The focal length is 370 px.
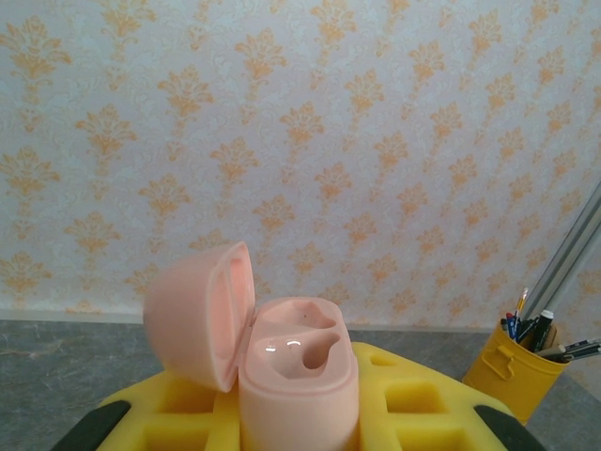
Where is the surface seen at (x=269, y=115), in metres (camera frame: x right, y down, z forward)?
(-0.032, -0.135, 0.448)

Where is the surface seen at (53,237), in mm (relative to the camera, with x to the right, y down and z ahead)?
(-282, 13, 424)

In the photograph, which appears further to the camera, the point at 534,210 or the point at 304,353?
the point at 534,210

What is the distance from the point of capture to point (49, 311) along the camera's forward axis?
0.442 m

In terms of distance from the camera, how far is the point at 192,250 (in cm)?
48.8

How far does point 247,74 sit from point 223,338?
0.407 meters

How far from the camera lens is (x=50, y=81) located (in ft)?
1.191

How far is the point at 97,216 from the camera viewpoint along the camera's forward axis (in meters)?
0.432

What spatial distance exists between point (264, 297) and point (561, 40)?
0.578 m

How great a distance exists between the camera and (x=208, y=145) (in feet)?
1.440

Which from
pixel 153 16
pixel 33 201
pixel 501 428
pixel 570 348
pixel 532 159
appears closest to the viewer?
pixel 501 428

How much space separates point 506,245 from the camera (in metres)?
0.694

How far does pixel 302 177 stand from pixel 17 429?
388 millimetres

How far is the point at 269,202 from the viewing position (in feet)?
1.631

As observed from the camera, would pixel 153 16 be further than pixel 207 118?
No

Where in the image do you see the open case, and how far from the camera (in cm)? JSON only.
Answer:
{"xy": [296, 371], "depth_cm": 6.9}

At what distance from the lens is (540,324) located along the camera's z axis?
1.660 ft

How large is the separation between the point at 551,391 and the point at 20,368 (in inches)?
29.43
